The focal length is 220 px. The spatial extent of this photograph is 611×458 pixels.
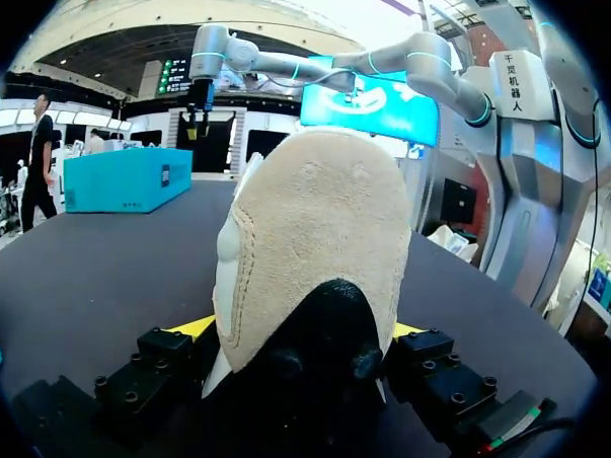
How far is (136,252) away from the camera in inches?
8.26

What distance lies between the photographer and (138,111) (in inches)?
164.68

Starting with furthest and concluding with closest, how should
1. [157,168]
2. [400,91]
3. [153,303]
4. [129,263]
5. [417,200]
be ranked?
1. [417,200]
2. [400,91]
3. [157,168]
4. [129,263]
5. [153,303]

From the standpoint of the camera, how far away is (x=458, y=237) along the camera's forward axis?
3.997ft

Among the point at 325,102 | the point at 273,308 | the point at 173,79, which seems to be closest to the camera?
the point at 273,308

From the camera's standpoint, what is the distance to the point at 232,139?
5.57 m

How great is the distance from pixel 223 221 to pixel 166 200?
0.22m

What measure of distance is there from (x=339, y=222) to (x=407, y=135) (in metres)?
1.56

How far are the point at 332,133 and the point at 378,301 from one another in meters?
0.05

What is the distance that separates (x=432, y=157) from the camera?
1563 mm

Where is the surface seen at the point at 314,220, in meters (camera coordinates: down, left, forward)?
(-0.002, -0.003, 0.060)

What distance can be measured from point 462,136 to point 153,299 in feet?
2.84

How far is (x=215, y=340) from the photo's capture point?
3.26 inches

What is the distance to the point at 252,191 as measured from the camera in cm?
6.2

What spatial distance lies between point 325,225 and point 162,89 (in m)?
7.05

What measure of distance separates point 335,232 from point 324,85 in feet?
2.69

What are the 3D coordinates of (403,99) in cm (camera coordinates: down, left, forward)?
(-93.0, -71.0, 121.8)

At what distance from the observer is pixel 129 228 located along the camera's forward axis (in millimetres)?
275

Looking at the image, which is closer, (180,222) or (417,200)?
(180,222)

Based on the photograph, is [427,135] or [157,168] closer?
[157,168]

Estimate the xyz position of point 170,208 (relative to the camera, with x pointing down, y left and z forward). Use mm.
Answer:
(-51, 306, 419)

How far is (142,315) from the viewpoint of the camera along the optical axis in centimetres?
12.3
